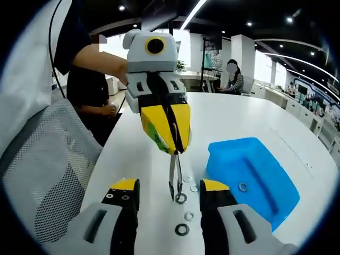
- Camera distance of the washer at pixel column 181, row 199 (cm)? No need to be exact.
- 14 centimetres
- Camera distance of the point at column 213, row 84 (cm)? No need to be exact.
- 215 centimetres
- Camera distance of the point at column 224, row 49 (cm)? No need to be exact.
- 331 centimetres
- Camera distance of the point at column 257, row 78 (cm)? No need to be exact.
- 346 centimetres
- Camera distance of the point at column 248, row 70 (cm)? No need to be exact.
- 296 centimetres
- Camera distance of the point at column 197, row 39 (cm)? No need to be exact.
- 324 centimetres
